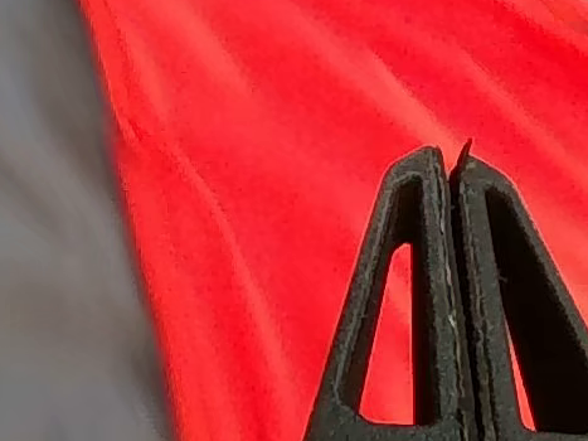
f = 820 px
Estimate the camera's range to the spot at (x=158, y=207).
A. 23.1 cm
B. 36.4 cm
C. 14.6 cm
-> A. 23.1 cm
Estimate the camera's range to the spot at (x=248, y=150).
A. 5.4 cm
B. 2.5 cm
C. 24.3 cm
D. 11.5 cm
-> C. 24.3 cm
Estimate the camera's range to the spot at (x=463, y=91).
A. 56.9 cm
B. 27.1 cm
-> B. 27.1 cm
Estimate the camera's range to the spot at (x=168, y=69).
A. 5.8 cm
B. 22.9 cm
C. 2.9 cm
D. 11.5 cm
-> B. 22.9 cm
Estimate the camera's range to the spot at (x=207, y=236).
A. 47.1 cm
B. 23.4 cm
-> B. 23.4 cm
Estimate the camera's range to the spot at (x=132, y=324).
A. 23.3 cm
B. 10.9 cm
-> A. 23.3 cm
